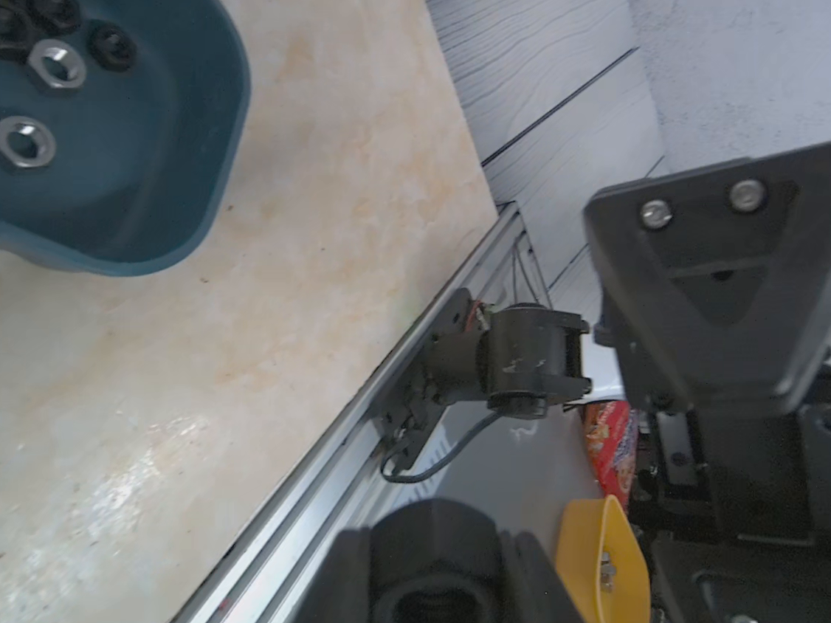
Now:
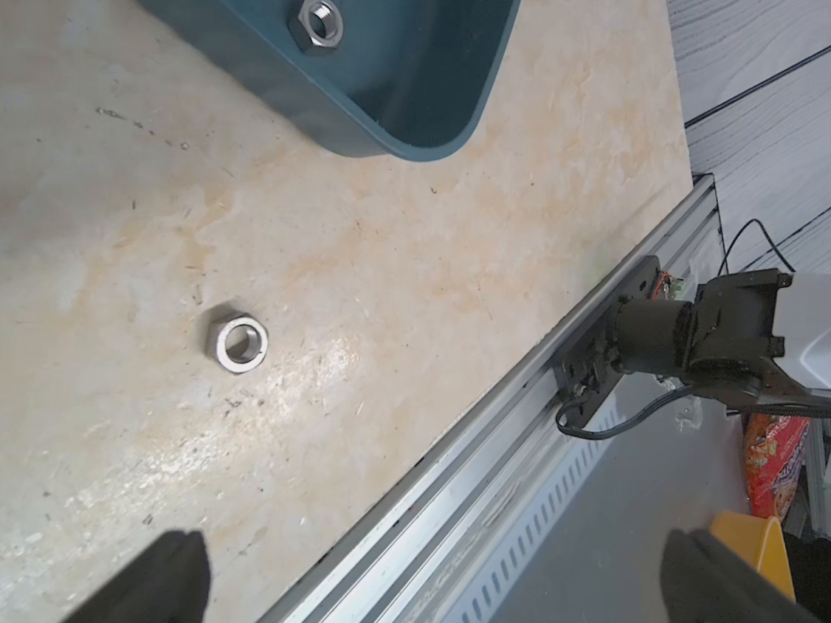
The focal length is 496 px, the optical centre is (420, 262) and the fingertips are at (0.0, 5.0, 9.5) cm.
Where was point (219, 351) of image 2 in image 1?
out of view
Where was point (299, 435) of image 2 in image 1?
[58, 576]
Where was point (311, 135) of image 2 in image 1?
[30, 259]
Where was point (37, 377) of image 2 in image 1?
out of view
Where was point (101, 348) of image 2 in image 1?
out of view
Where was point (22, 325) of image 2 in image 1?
out of view
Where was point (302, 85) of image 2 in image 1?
out of view
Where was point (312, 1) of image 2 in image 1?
[9, 124]
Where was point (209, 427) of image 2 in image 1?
out of view
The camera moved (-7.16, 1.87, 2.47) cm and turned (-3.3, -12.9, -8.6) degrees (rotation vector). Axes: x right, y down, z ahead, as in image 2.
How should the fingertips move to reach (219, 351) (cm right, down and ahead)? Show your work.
In image 1: out of view, so can't triangulate
Depth ≈ 21.4 cm
Right of the camera ≈ -8.7 cm
Down from the camera ≈ 3.6 cm
From the fingertips = (right, down, depth) - fingertips = (-8.7, 3.6, 21.4) - (0.0, 5.0, 9.5) = (-8.7, -1.4, 11.9) cm
Between the fingers? no
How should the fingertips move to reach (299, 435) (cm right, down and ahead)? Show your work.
In image 1: (58, 576)
Lens distortion: small
Corrected for the turn = (58, 576) rotated by (3.3, 12.9, 8.6) degrees = (182, 461)
Disparity in x = 182 - 299 = -117 px
Pixels from centre = 182 - 420 = -238 px
Depth = (focal length · move right - pixels from centre · move ahead) / disparity = (496 · (-7.16) - (-238) · 2.47) / (-117) = (-3551.36 - (-587.86)) / (-117) = -2963.5 / (-117) = 25.3 cm
Right of the camera ≈ -6.2 cm
Down from the camera ≈ 8.2 cm
From the fingertips = (right, down, depth) - fingertips = (-6.2, 8.2, 25.3) - (0.0, 5.0, 9.5) = (-6.2, 3.2, 15.8) cm
Between the fingers? no
